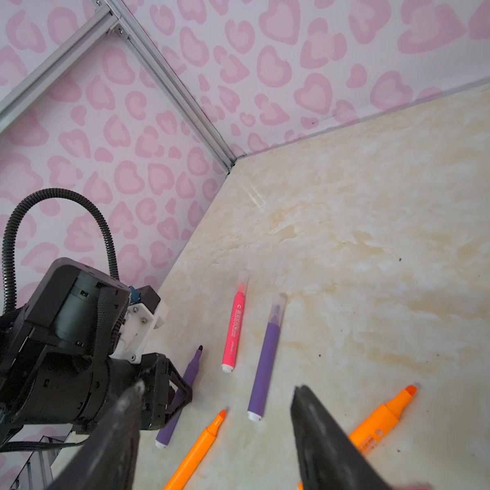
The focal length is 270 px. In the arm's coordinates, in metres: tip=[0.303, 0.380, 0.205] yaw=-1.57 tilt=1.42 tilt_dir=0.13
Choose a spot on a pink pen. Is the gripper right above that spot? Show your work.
Pink pen: at (234, 332)
Going straight down, the gripper lands: below the image
Gap right in the image ≈ -0.112 m
Gap up in the image ≈ 0.174 m
Image right, in the arm's axes = (cos(yaw), sin(yaw)) = (cos(-1.57), sin(-1.57)) = (0.001, -1.000)
Image up, in the arm's axes = (-sin(yaw), cos(yaw)) = (1.000, 0.001)
Move = gap right × image right + gap up × image up = -0.112 × (0.001, -1.000) + 0.174 × (1.000, 0.001) = (0.174, 0.112) m
Goal = tip + move = (0.303, 0.380) + (0.174, 0.112) = (0.477, 0.492) m
Distance to move = √(0.174² + 0.112²) = 0.207 m
Lined up (within 0.02 m)? 0.207 ≥ 0.02, so no
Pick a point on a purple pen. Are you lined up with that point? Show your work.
Purple pen: at (258, 397)
Going straight down, the gripper lands: below the image
Gap right in the image ≈ -0.089 m
Gap up in the image ≈ 0.090 m
Image right, in the arm's axes = (cos(yaw), sin(yaw)) = (cos(-1.57), sin(-1.57)) = (0.001, -1.000)
Image up, in the arm's axes = (-sin(yaw), cos(yaw)) = (1.000, 0.001)
Move = gap right × image right + gap up × image up = -0.089 × (0.001, -1.000) + 0.090 × (1.000, 0.001) = (0.090, 0.089) m
Goal = tip + move = (0.303, 0.380) + (0.090, 0.089) = (0.393, 0.469) m
Distance to move = √(0.090² + 0.089²) = 0.127 m
Lined up (within 0.02 m)? 0.127 ≥ 0.02, so no
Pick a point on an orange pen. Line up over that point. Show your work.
Orange pen: at (206, 437)
Going straight down, the gripper lands: below the image
Gap right in the image ≈ -0.160 m
Gap up in the image ≈ 0.070 m
Image right, in the arm's axes = (cos(yaw), sin(yaw)) = (cos(-1.57), sin(-1.57)) = (0.001, -1.000)
Image up, in the arm's axes = (-sin(yaw), cos(yaw)) = (1.000, 0.001)
Move = gap right × image right + gap up × image up = -0.160 × (0.001, -1.000) + 0.070 × (1.000, 0.001) = (0.070, 0.160) m
Goal = tip + move = (0.303, 0.380) + (0.070, 0.160) = (0.373, 0.540) m
Distance to move = √(0.070² + 0.160²) = 0.175 m
Lined up to begin with (within 0.02 m)? 0.175 ≥ 0.02, so no
